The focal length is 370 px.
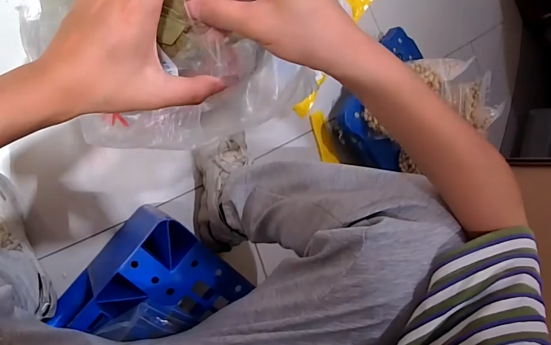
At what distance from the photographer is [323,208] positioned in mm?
425

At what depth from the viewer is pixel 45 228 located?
56.5cm

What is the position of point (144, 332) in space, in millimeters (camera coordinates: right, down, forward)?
(-191, 256, 525)

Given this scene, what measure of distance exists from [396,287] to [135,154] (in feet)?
1.69

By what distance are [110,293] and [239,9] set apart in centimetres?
45.6

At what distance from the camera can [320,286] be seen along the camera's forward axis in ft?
1.21

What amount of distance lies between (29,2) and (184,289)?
472 mm

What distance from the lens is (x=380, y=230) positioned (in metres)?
0.34

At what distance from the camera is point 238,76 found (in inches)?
22.40

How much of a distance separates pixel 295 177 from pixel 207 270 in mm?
212

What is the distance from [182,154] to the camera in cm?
69.2

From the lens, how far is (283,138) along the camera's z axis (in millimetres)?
816

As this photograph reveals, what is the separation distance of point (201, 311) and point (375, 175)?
0.37 meters

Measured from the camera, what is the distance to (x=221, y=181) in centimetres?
63.2

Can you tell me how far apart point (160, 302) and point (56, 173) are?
0.963 feet

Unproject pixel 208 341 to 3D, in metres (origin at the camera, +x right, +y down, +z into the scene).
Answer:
(-0.071, 0.207, 0.421)

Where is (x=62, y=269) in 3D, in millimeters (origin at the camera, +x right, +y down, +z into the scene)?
(-380, 188, 591)

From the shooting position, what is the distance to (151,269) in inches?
21.05
